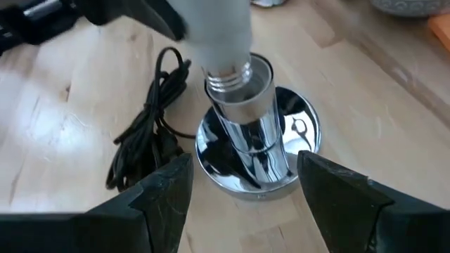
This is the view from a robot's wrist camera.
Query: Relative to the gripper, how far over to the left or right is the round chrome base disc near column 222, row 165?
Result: Left 0.011 m
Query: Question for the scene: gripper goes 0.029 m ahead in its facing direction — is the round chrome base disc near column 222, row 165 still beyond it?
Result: Yes
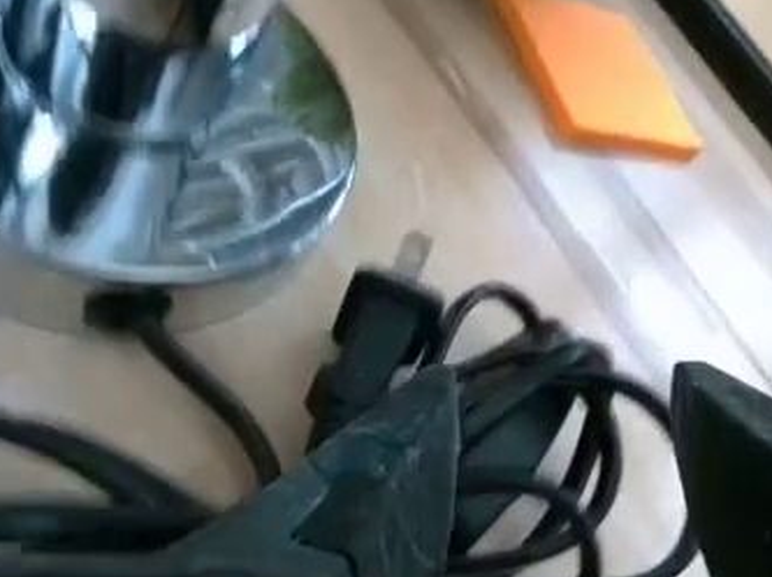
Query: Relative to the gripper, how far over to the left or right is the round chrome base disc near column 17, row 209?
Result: Left 0.084 m
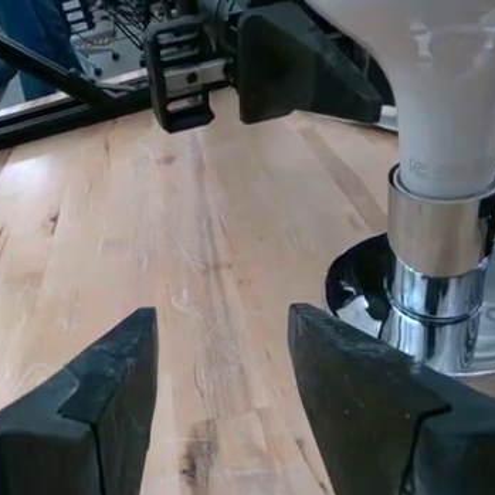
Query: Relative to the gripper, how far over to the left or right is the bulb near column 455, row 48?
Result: Right 0.063 m
